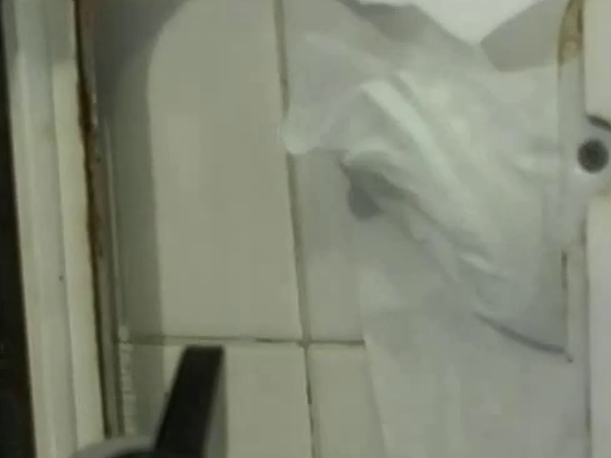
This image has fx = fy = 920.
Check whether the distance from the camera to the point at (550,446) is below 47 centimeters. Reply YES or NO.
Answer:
YES
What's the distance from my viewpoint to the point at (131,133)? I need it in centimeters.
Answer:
Its depth is about 29.4 centimeters.
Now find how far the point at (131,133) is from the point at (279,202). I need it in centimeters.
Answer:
Just about 6.2 centimeters.
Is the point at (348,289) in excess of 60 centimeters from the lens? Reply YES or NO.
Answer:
NO
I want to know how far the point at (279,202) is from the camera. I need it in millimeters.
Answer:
I'd say 263 millimeters.
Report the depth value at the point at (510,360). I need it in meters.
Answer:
0.220 meters from the camera.
